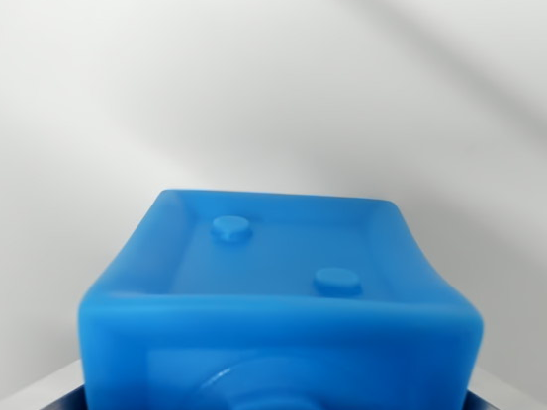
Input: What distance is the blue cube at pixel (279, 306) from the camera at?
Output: ~6.9 cm.
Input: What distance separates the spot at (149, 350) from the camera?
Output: ~7.1 cm.
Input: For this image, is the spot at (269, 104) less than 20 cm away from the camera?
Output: Yes.
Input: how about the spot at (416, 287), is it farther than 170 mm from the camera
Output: No.
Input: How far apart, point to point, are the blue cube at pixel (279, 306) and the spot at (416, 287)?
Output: ~2.3 cm.
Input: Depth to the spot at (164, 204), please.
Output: ~10.2 cm.
